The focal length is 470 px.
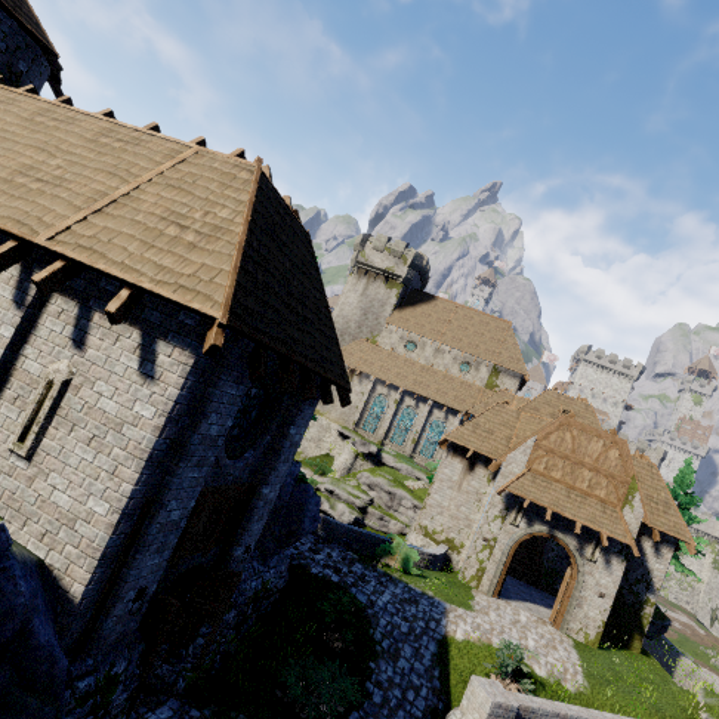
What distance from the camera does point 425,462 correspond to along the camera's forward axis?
43.7m

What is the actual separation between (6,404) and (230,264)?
421 centimetres

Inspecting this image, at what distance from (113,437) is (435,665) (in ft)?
42.2

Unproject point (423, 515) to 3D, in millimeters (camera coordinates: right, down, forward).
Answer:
(3611, 8597, 25946)

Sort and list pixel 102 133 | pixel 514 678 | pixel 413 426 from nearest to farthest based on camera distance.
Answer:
pixel 102 133 < pixel 514 678 < pixel 413 426

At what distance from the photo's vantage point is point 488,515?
2235 cm

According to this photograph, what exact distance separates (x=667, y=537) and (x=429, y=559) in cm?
1211

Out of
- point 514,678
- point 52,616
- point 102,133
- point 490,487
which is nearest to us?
point 52,616

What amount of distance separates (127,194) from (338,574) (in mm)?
13839

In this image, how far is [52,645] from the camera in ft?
19.9

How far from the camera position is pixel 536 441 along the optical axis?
22.5 metres

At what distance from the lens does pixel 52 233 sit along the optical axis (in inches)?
301

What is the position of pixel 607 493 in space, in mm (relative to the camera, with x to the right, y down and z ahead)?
(11511, 6200, 21462)

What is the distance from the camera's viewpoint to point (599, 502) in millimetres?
21354

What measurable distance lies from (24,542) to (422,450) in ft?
128

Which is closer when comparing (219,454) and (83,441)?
(83,441)

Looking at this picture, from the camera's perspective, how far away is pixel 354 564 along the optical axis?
18308mm

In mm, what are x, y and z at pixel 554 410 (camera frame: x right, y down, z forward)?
(13345, 3493, 31779)

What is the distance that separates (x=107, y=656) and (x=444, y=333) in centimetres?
4425

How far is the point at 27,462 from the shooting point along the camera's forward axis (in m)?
7.41

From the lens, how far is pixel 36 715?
542 centimetres

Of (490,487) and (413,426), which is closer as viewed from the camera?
(490,487)

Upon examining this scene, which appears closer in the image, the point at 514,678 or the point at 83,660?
the point at 83,660
